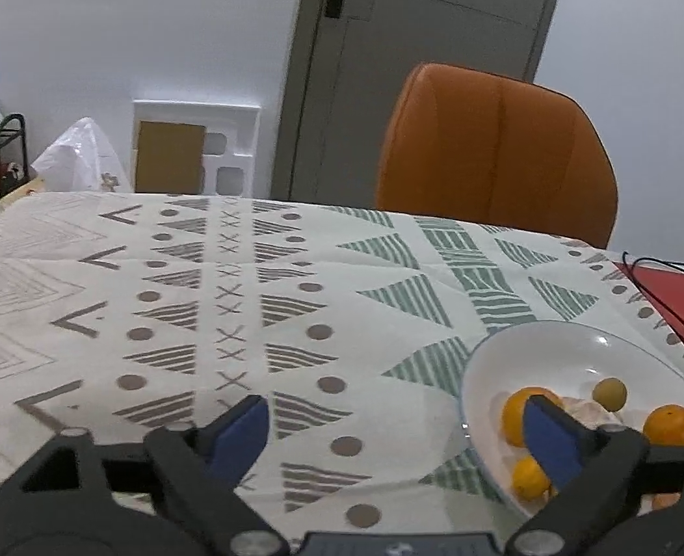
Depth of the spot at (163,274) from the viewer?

377 millimeters

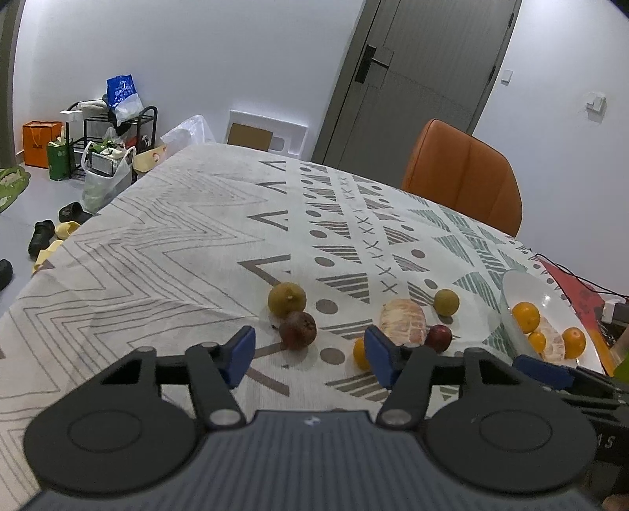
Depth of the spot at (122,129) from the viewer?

1341 millimeters

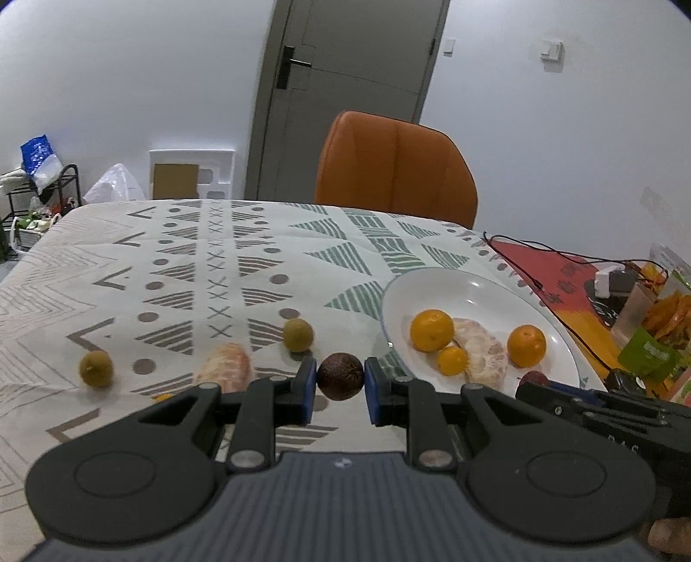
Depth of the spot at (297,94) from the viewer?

1396 millimeters

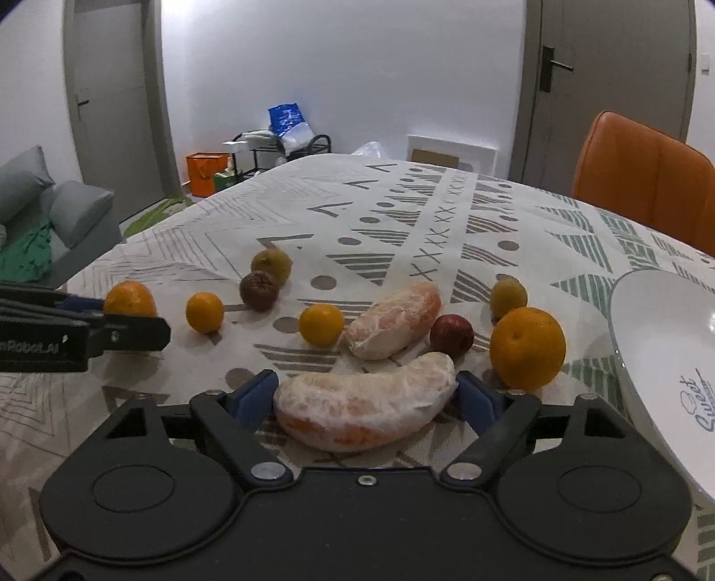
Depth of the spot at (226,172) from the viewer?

2011 millimeters

